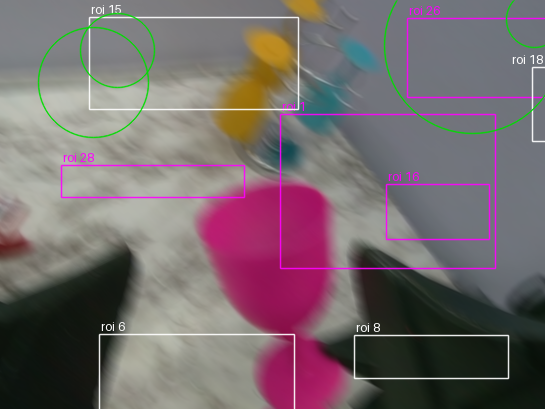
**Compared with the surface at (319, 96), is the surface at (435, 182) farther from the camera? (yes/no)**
Yes.

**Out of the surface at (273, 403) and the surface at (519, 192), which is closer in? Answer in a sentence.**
The closer one is the surface at (273, 403).

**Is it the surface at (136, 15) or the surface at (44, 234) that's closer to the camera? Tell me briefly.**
The surface at (44, 234).

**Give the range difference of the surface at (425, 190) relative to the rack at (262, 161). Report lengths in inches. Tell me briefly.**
4.8 in farther.

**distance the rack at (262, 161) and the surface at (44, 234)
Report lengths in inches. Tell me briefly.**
Somewhere around 15.7 in.

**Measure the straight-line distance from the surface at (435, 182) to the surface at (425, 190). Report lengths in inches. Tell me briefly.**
1.3 in or so.

